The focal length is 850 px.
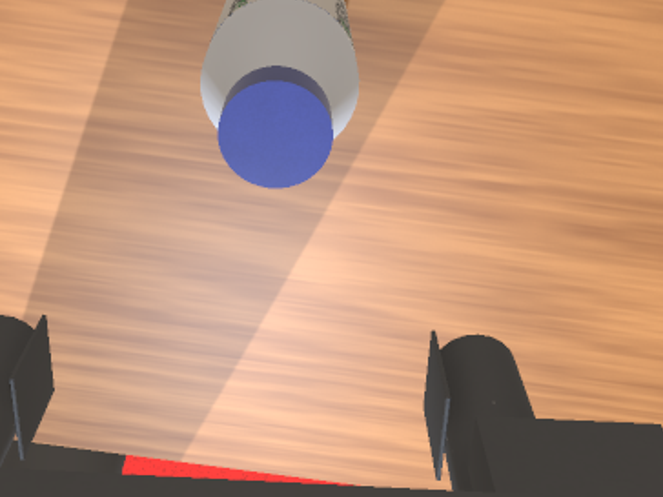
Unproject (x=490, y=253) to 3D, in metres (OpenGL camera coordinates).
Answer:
(0.072, -0.002, -0.396)

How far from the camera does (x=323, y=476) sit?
45.7 centimetres

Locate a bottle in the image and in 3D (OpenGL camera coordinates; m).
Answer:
(281, 70), at (-0.013, 0.047, -0.221)

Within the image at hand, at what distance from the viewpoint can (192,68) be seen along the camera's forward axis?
0.349 metres

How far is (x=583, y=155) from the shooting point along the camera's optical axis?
374 millimetres

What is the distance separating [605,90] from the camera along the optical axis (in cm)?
36.0

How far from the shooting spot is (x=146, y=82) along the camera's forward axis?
0.352 meters

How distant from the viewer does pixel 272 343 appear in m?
0.417

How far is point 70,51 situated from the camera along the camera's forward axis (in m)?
0.344

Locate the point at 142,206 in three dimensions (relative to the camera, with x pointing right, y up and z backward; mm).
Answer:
(-85, 19, -380)

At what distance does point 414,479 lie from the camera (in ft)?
1.507
